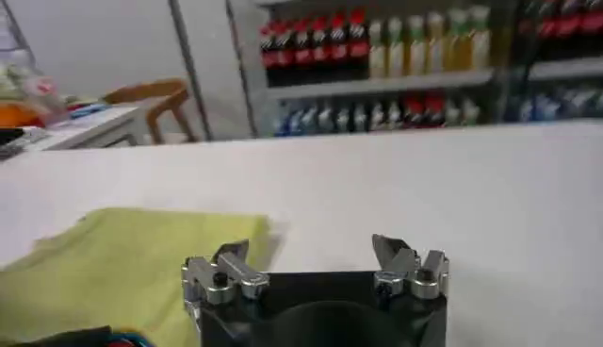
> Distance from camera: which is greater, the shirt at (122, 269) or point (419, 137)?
Point (419, 137)
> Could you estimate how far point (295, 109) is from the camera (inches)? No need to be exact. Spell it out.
Sixty inches
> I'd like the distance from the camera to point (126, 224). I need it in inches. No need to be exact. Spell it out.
Sixteen inches
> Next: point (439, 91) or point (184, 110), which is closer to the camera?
Point (439, 91)
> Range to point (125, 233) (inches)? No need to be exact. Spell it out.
Fifteen inches
